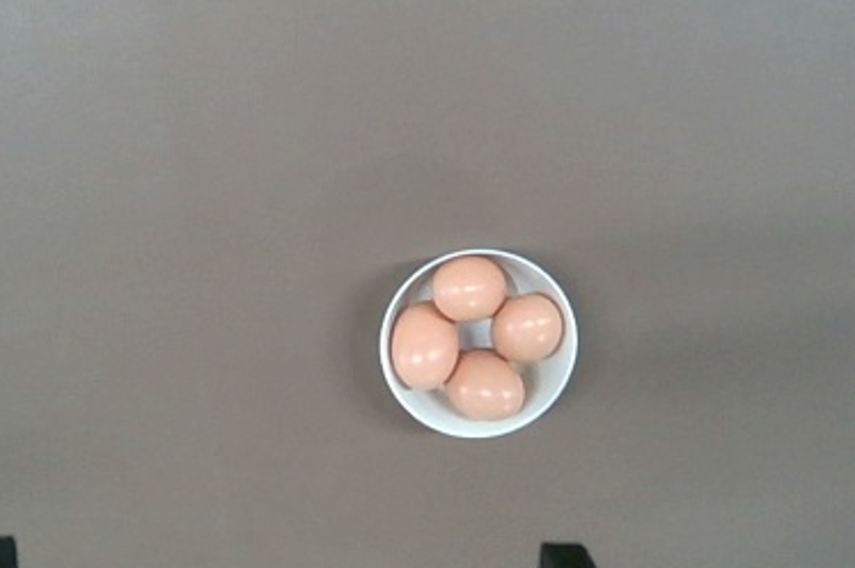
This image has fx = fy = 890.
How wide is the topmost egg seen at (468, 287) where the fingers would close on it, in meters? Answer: 0.042 meters
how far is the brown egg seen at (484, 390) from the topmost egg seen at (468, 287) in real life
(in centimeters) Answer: 6.2 centimeters
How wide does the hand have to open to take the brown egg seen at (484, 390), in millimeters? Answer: 45 millimeters
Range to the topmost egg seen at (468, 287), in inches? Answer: 20.7 inches
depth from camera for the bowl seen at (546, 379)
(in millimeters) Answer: 548 millimeters
